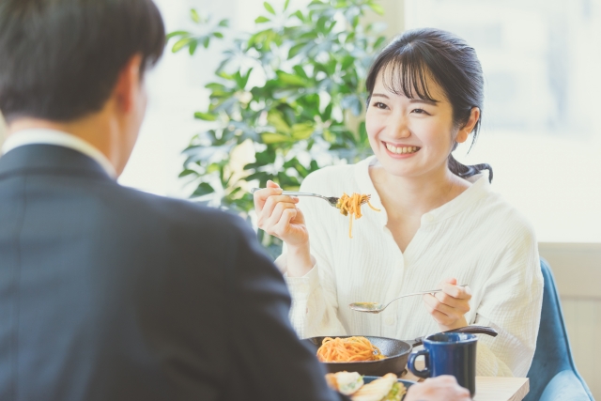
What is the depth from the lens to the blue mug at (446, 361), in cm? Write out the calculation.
Edge pixels: (407, 363), (475, 363)
True size parallel to the image plane: about 8.7 cm
Apparent size = 475 - 407 = 68 px
Focal length: about 1410 px
Distance from the camera = focal length * true size / apparent size = 1410 * 8.7 / 68 = 180.4 cm
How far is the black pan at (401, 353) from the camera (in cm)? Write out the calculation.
Edge pixels: (313, 349), (497, 334)
True size parallel to the image plane: about 24.5 cm
Apparent size = sqrt((497 - 313)^2 + (349 - 334)^2) = 185 px
Distance from the camera = focal length * true size / apparent size = 1410 * 24.5 / 185 = 186.7 cm
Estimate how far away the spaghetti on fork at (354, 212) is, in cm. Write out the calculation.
Edge pixels: (349, 237), (379, 208)
True size parallel to the image plane: about 6.4 cm
Apparent size = sqrt((379 - 349)^2 + (237 - 208)^2) = 42 px
Distance from the camera = focal length * true size / apparent size = 1410 * 6.4 / 42 = 214.9 cm
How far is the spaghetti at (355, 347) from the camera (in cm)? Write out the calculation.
Edge pixels: (316, 352), (380, 350)
True size parallel to the image plane: about 8.5 cm
Apparent size = sqrt((380 - 316)^2 + (352 - 350)^2) = 64 px
Distance from the camera = focal length * true size / apparent size = 1410 * 8.5 / 64 = 187.3 cm
